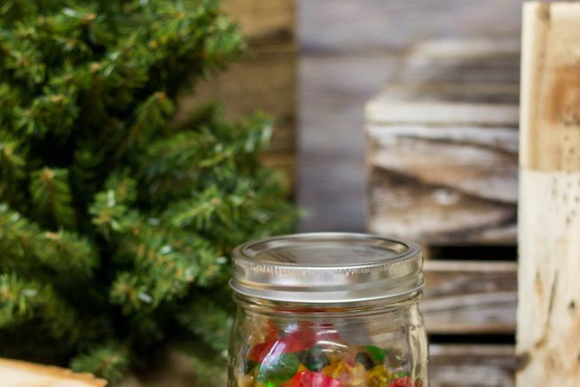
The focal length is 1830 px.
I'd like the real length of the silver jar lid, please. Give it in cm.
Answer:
8.5 cm
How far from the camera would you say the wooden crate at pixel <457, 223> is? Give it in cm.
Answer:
100.4 cm
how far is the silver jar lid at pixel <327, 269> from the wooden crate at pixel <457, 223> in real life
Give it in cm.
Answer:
20.7 cm
